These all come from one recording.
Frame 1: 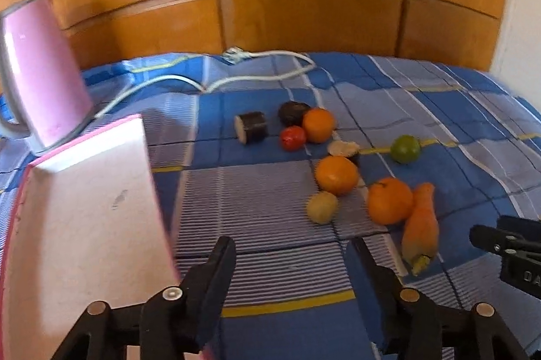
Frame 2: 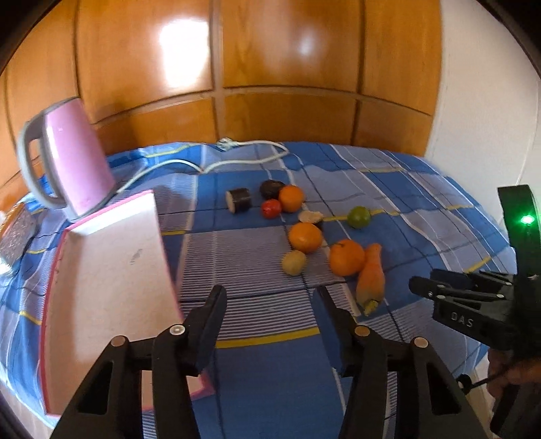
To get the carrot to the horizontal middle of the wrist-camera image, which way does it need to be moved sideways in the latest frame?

Left

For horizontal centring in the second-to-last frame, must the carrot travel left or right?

Left

